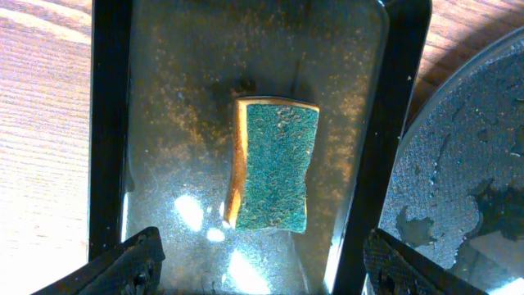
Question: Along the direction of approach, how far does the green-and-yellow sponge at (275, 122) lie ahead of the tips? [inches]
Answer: 3.4 in.

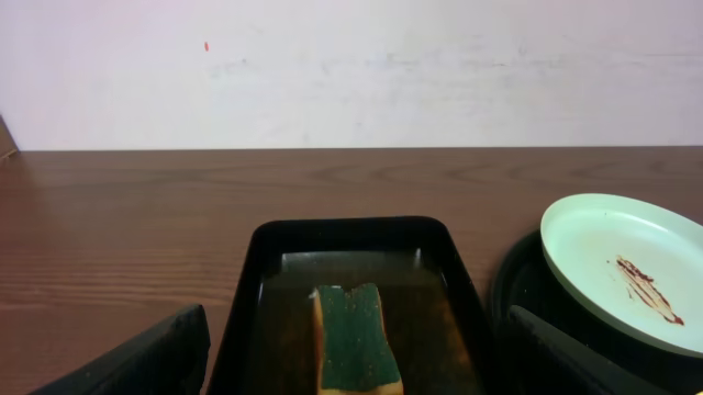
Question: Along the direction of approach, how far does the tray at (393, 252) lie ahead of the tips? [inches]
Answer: 9.3 in.

